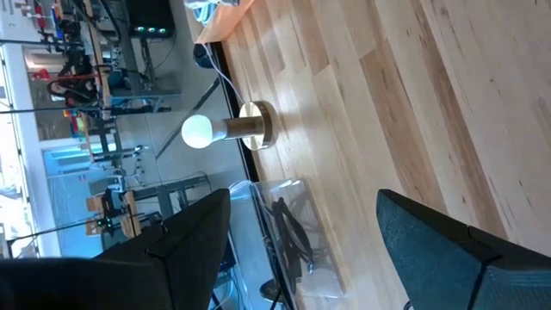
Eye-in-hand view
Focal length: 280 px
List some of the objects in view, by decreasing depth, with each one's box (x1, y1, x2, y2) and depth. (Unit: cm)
- black cable: [266, 195, 315, 273], 45.5 cm
- clear plastic bin: [230, 179, 344, 303], 44.9 cm

